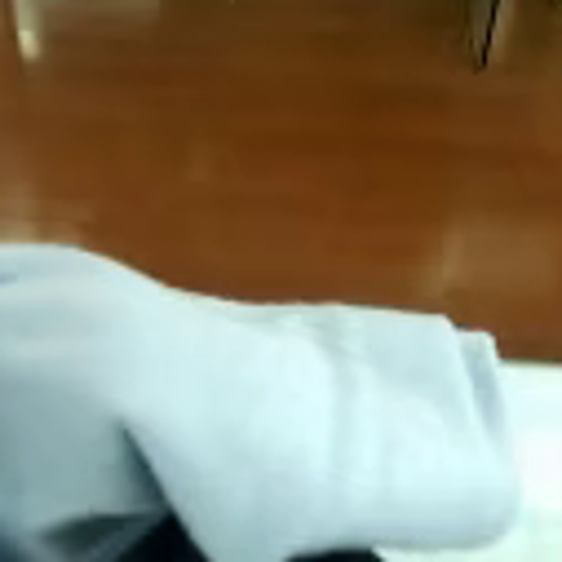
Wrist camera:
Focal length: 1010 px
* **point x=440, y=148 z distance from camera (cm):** 123.5
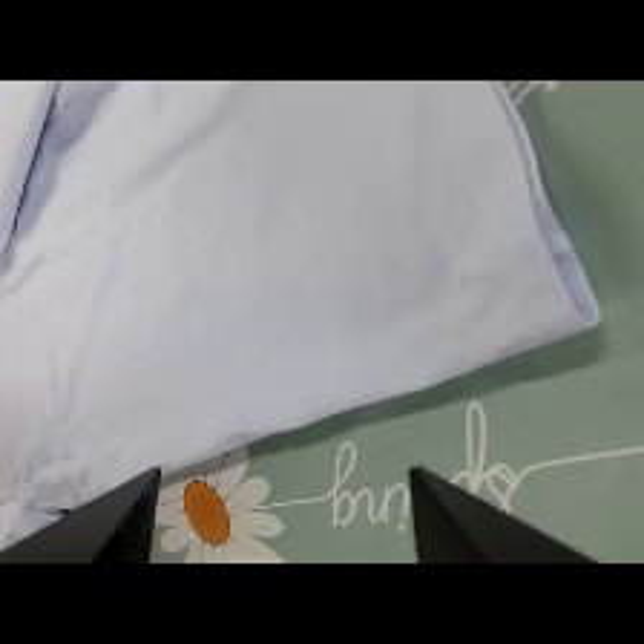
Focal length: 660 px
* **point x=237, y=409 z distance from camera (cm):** 33.6
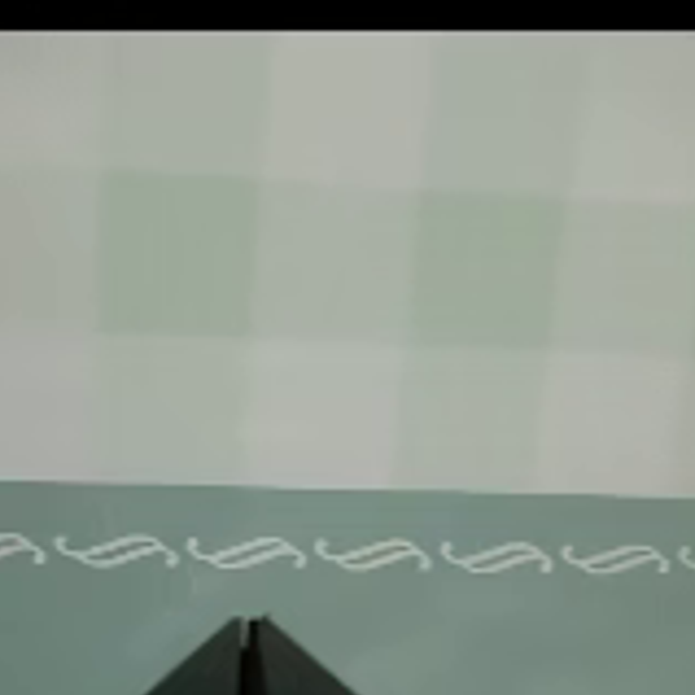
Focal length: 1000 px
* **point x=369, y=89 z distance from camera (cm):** 27.0
